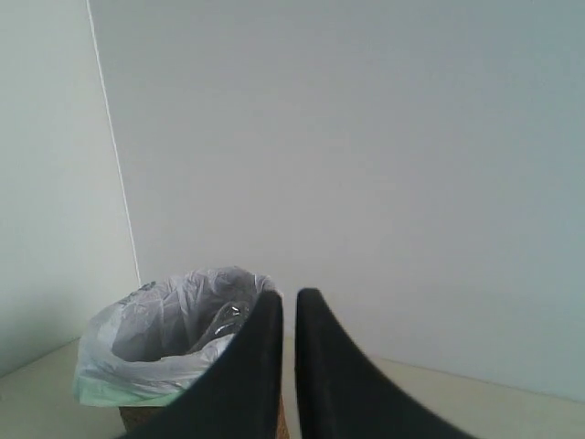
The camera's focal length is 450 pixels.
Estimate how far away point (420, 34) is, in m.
0.68
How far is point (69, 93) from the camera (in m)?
1.03
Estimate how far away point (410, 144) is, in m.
0.73
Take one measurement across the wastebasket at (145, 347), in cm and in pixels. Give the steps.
Real size: about 27.4 cm
Edges: (87, 405), (226, 267)
Size in pixels = sqrt((226 - 87)^2 + (405 - 267)^2) = 196 px
